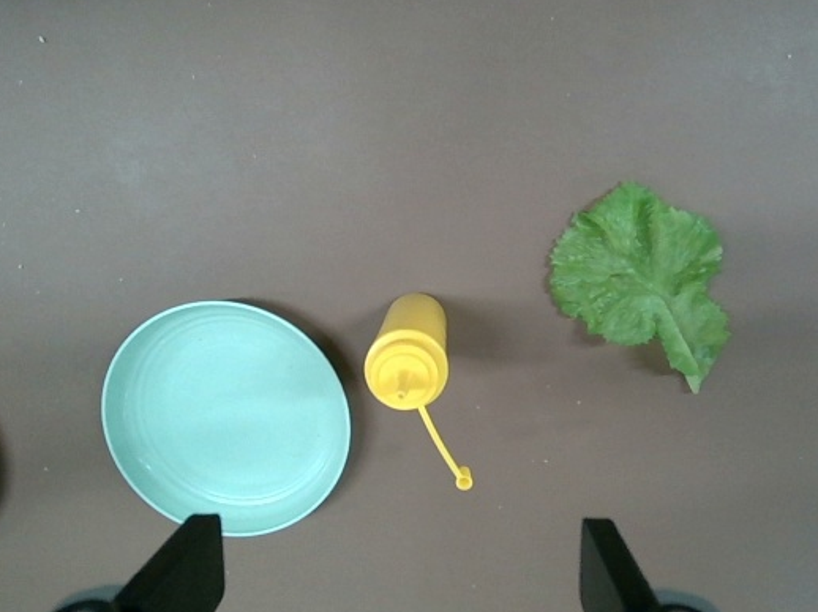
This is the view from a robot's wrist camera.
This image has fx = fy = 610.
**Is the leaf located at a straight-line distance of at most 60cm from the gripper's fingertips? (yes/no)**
yes

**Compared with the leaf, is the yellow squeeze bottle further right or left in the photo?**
left

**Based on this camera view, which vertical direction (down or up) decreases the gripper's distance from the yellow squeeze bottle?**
up

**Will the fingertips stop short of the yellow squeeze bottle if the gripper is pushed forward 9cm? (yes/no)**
yes

